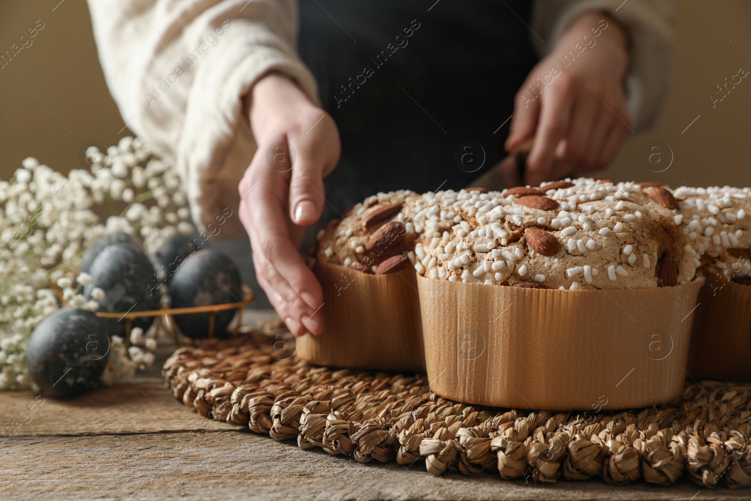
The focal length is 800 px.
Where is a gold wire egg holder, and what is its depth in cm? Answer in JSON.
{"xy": [171, 312], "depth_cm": 46.1}
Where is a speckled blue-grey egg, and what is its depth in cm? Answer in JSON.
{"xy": [124, 285], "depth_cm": 44.9}
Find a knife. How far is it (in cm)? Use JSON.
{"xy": [506, 170], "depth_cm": 53.2}
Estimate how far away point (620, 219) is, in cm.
36.7
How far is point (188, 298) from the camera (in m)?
0.472
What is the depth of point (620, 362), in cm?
35.3
